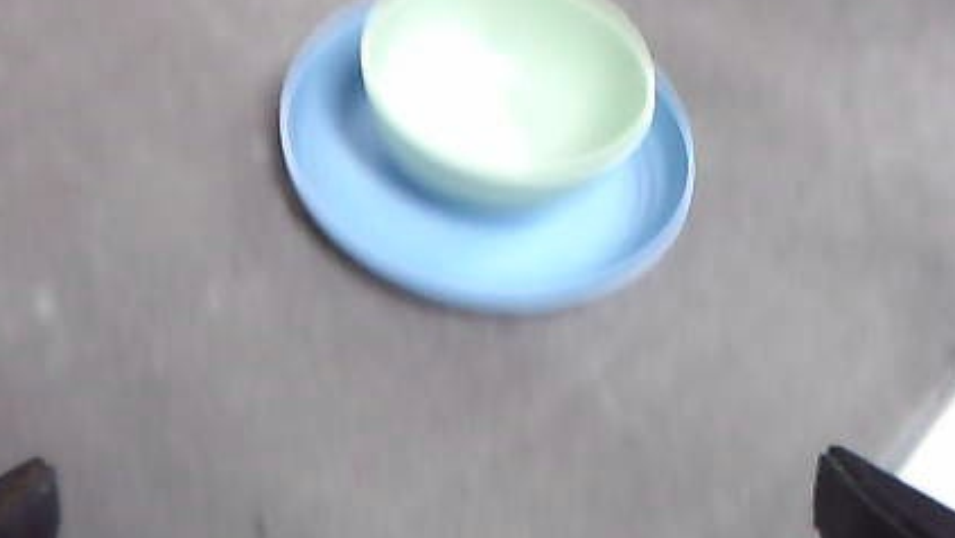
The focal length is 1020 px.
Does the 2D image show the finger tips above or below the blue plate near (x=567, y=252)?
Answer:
below
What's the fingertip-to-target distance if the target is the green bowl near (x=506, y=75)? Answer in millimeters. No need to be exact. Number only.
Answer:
420
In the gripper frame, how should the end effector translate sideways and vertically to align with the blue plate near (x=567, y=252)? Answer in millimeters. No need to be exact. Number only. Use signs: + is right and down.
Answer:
57, 102
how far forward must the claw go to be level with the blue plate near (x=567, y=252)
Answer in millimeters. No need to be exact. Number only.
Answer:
336
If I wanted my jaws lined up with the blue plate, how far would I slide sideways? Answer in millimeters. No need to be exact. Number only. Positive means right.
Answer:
57
